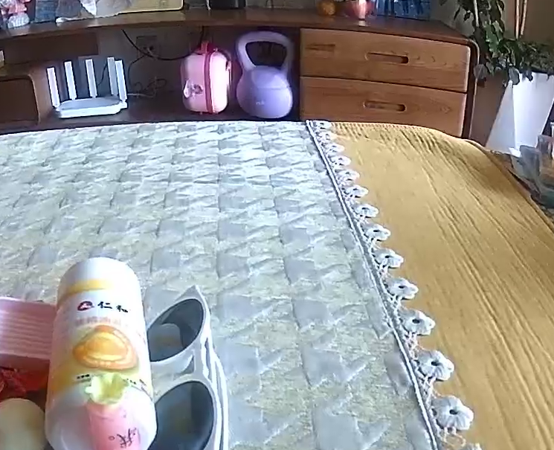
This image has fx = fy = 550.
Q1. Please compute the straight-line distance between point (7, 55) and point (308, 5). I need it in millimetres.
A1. It comes to 1038 mm.

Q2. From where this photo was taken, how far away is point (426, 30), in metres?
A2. Its depth is about 1.578 m.

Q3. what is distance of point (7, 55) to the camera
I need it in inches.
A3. 67.3 in or so.

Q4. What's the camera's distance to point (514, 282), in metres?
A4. That's 0.358 m.

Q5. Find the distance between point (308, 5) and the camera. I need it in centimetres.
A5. 179.9 cm from the camera.

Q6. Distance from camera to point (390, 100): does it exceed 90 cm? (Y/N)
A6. Y

